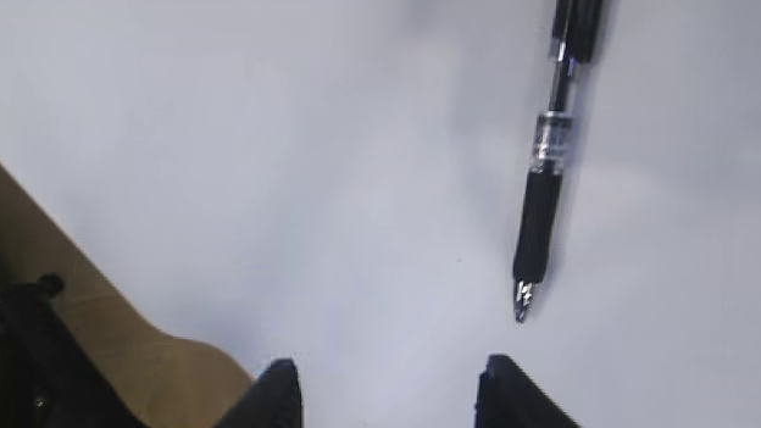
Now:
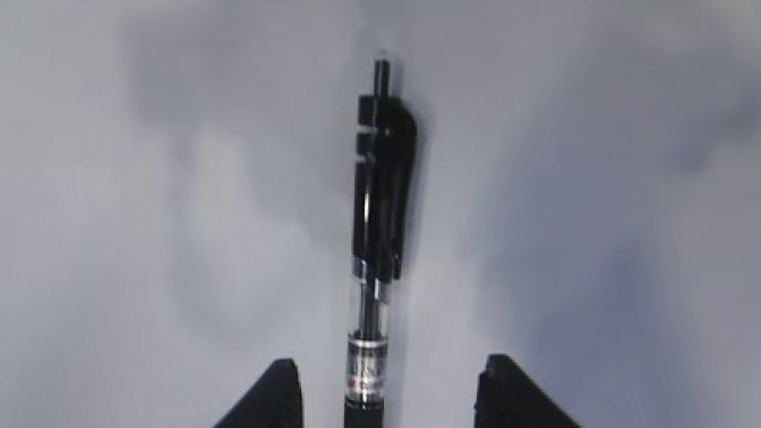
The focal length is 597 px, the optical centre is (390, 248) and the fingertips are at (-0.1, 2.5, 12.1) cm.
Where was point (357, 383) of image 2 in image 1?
[541, 150]
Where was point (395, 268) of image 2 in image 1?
[588, 53]
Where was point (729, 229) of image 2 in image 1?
out of view
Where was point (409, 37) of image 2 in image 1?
out of view
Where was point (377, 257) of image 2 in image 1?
[574, 39]
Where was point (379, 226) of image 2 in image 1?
[578, 10]
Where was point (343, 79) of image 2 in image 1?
out of view
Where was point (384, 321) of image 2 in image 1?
[573, 97]
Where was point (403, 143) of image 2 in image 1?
out of view
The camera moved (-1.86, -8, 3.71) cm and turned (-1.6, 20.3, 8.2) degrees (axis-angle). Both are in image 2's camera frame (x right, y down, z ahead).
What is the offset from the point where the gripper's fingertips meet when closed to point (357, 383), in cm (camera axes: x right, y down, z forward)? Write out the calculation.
Match in image 1: (541, 150)
Lens distortion: small
Without the rotation = (541, 150) rotated by (1.6, -20.3, -8.2) degrees = (311, 130)
Parallax in y = 130 - 383 = -253 px
Pixels from centre = 130 - 248 = -118 px
Depth = (focal length × move down - pixels from centre × move ahead) / parallax = (597 × (-8) - (-118) × 3.71) / (-253) = (-4776 - (-437.78)) / (-253) = -4338.22 / (-253) = 17.1 cm
Right of the camera = (x - centre x) × depth / focal length = (357 - 390) × 17.1 / 597 = -0.9 cm
Down from the camera = (y - centre y) × depth / focal length = (383 - 248) × 17.1 / 597 = 3.9 cm
From the fingertips = (right, down, depth) - fingertips = (-0.9, 3.9, 17.1) - (-0.1, 2.5, 12.1) = (-0.8, 1.4, 5.0) cm
Would the fingertips close on that exact spot? no
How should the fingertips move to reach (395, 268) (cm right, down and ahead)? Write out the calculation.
Match in image 1: (588, 53)
Lens distortion: small
Without the rotation = (588, 53) rotated by (1.6, -20.3, -8.2) degrees = (342, 33)
Parallax in y = 33 - 268 = -235 px
Pixels from centre = 33 - 248 = -215 px
Depth = (focal length × move down - pixels from centre × move ahead) / parallax = (597 × (-8) - (-215) × 3.71) / (-235) = (-4776 - (-797.65)) / (-235) = -3978.35 / (-235) = 16.9 cm
Right of the camera = (x - centre x) × depth / focal length = (395 - 390) × 16.9 / 597 = 0.1 cm
Down from the camera = (y - centre y) × depth / focal length = (268 - 248) × 16.9 / 597 = 0.6 cm
From the fingertips = (right, down, depth) - fingertips = (0.1, 0.6, 16.9) - (-0.1, 2.5, 12.1) = (0.2, -1.9, 4.8) cm
Would the fingertips close on that exact spot? no
